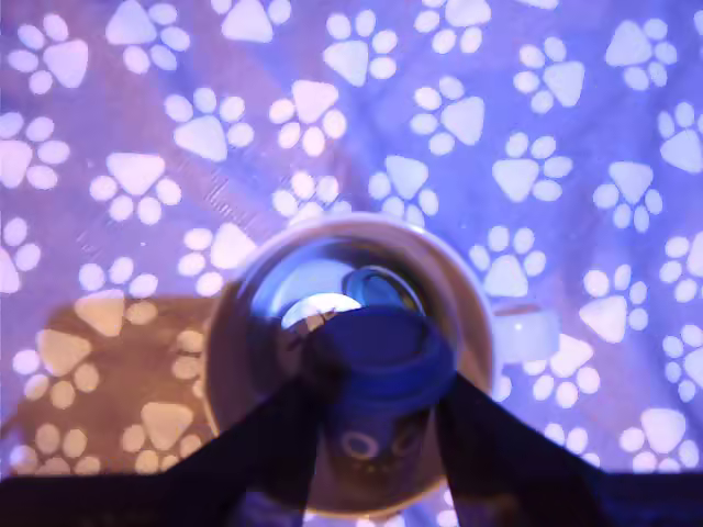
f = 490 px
### Could you work out the distance between the spot at x=623, y=172 and the spot at x=62, y=107? Report lengths in meters. Roughly is fine. Number only.
0.24

### Next, the distance between the spot at x=665, y=451 and the spot at x=363, y=275. Report lengths in meters. Roughly is fine. Number only.
0.15

### The spot at x=62, y=107 — depth? Report lengths in meters. Roughly is fine. Number only.
0.20

### Estimate the distance between the camera and the spot at x=51, y=417. Report lengths in meters. Roughly is fine. Number only.
0.20

